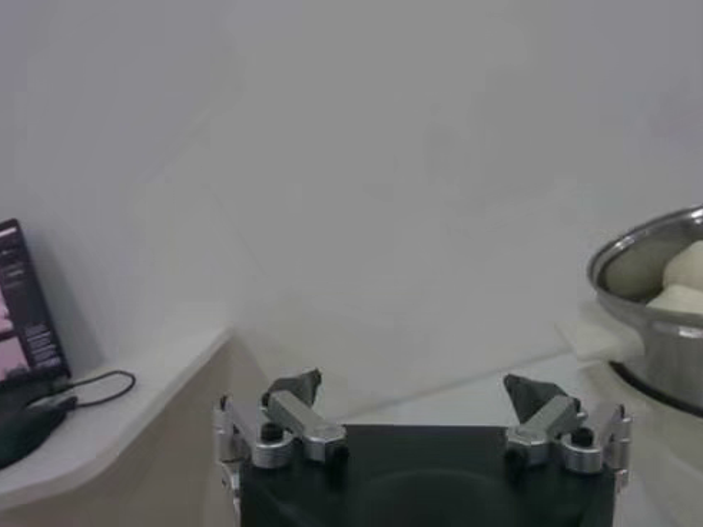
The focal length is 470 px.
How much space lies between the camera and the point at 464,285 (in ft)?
2.30

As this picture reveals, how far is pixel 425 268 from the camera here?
70.2 centimetres

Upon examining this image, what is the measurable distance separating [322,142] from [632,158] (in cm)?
44.0

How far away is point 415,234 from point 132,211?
42.7 centimetres

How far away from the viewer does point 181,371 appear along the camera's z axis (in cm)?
60.5

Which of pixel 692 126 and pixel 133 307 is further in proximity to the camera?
pixel 133 307

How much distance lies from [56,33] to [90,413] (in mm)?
522

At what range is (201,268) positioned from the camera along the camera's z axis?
2.444ft

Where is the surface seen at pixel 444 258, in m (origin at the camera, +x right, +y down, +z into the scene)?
(0.140, -0.007, 0.695)

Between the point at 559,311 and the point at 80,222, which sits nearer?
the point at 559,311

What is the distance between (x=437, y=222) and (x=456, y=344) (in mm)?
192

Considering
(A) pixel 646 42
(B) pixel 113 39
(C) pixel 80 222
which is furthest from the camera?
(C) pixel 80 222

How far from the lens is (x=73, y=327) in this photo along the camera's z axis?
793 mm

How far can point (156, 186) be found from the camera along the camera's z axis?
72.7cm

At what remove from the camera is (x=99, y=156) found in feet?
2.39

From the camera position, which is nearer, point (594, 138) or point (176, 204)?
point (594, 138)

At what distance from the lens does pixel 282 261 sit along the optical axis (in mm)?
727

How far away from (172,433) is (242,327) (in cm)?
23.4

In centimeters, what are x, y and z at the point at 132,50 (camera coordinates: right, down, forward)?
(-30.5, -29.8, 68.9)

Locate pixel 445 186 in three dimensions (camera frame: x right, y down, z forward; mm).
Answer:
(138, -111, 673)

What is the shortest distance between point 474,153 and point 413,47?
0.549 ft

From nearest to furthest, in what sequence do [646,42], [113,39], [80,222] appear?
1. [646,42]
2. [113,39]
3. [80,222]

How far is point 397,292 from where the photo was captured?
71.5cm
